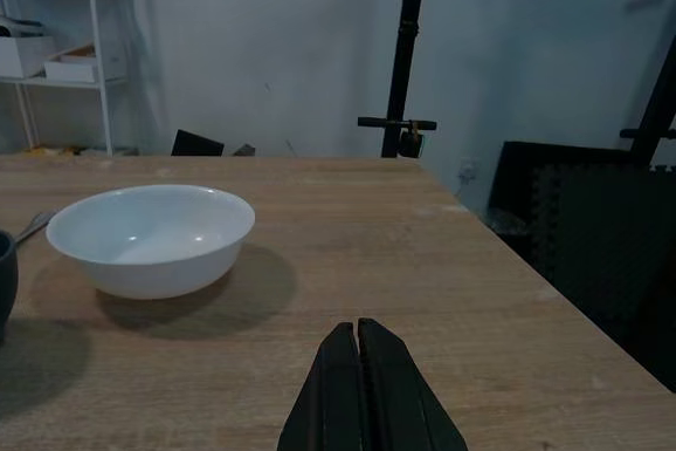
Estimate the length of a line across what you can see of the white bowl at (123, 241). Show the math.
Actual size ≈ 12.5 cm
Edges: (49, 241), (241, 241)
Size in the image = 241 − 49 = 192 px
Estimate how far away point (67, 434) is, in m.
0.238
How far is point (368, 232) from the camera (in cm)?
46.5
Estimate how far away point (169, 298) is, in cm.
35.0
